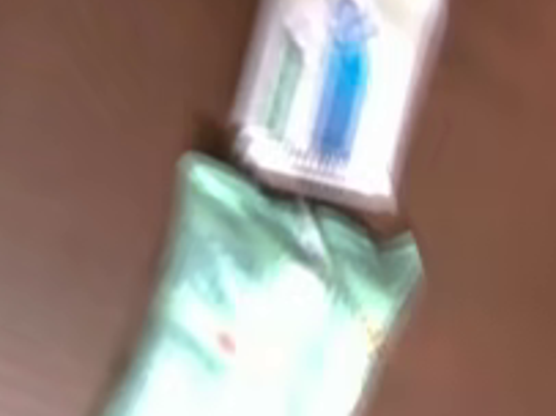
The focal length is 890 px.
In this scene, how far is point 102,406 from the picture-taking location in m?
0.296

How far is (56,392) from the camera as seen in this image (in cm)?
29.3

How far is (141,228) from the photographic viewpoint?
295 millimetres

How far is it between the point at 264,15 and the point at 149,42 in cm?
3.8

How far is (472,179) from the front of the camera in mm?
316

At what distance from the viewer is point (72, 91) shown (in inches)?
11.36

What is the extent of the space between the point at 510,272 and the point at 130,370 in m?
0.137

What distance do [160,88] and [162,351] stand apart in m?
0.083

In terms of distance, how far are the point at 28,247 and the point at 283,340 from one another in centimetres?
8.3

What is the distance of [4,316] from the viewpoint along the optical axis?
289 millimetres

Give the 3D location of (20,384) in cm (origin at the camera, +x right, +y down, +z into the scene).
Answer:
(-7.8, 5.4, 29.1)

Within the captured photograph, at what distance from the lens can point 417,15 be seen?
286 millimetres

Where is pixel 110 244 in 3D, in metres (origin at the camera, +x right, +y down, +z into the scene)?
(-0.051, 0.011, 0.294)

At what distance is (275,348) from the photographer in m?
0.279

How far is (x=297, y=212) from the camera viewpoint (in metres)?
0.290

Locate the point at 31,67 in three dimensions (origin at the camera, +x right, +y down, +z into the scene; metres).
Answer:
(-0.074, -0.043, 0.286)

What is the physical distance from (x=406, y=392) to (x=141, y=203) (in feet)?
0.372

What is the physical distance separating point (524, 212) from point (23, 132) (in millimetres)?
173
